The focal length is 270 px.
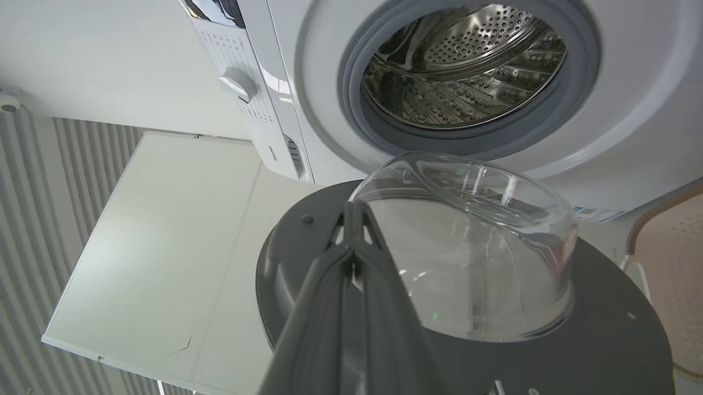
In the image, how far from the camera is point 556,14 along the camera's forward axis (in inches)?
10.88

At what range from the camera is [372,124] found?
0.512 meters

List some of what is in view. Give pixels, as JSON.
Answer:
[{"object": "door", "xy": [467, 328]}]

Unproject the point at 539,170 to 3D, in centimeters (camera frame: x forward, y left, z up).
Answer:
(49.4, -35.2, 4.6)

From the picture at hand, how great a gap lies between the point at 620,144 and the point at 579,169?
0.245 feet

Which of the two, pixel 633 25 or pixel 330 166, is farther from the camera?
pixel 330 166

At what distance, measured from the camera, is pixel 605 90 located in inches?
13.28

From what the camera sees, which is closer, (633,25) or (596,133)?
(633,25)

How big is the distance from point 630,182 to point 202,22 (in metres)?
0.742

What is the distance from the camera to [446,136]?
0.564 meters

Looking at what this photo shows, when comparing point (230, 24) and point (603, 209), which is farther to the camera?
point (603, 209)

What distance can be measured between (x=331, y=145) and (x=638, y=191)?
23.40 inches

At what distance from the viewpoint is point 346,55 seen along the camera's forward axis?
35.6 cm

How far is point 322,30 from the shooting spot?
331 mm

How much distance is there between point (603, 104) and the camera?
1.163 ft

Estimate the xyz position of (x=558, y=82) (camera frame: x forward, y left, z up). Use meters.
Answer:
(0.356, -0.282, 0.153)

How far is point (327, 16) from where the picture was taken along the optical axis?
315 mm

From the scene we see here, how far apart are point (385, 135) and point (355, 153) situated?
71 mm
